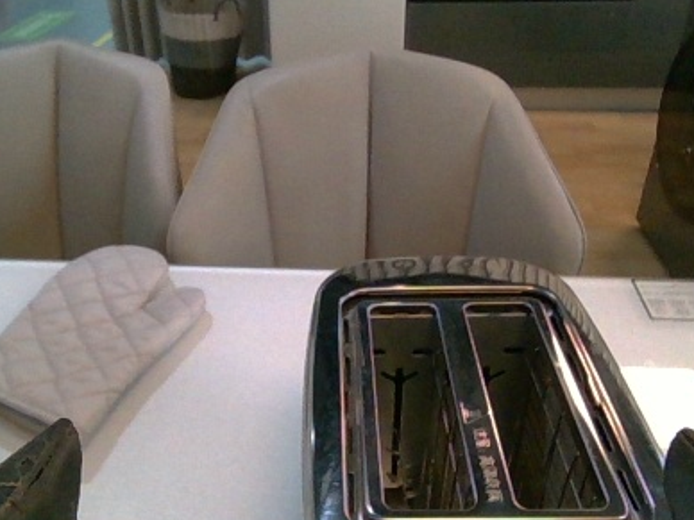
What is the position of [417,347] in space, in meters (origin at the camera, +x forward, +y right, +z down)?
(0.412, 0.040, 0.051)

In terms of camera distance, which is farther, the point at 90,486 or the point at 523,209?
the point at 523,209

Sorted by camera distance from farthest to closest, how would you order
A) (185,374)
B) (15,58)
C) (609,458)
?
(15,58) > (185,374) > (609,458)

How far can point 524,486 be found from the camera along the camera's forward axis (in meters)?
0.410

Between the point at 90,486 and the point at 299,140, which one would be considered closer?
the point at 90,486

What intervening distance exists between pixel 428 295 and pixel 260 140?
1.738ft

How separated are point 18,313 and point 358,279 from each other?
1.308 ft

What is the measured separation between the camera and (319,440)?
1.014 ft

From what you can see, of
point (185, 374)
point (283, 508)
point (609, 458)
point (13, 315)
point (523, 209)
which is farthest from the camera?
point (523, 209)

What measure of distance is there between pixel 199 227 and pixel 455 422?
1.868ft

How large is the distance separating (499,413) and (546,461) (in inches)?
2.58

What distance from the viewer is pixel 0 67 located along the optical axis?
37.70 inches

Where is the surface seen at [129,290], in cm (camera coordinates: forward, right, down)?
(69.8, -21.6, 3.0)

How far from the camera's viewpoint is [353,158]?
91.2 centimetres

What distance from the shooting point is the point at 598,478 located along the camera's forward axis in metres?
0.300

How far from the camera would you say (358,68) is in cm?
89.6

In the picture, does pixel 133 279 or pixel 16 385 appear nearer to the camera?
pixel 16 385

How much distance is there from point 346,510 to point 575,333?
6.73 inches

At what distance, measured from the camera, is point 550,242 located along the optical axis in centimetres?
83.3

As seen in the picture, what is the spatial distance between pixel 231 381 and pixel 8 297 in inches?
11.44

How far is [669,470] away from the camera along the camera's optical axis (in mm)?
100

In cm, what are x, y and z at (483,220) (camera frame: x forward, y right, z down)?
(89.9, 16.9, -4.8)

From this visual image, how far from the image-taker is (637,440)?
1.022 ft
